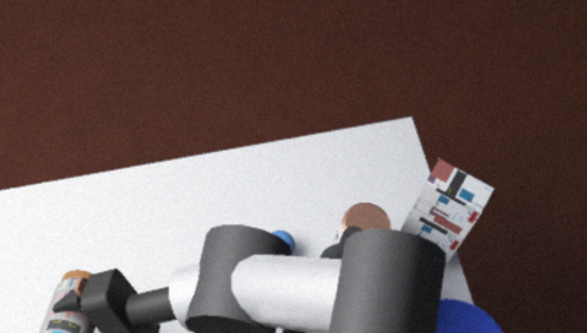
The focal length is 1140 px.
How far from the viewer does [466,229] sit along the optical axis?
1.490m

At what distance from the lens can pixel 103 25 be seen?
2466mm

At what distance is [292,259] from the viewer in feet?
3.963

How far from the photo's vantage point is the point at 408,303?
1.063 m

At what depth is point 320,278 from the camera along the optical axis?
1143 mm

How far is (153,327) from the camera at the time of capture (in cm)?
138.7

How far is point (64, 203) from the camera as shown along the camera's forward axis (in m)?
1.586

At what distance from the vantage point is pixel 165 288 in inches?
52.27
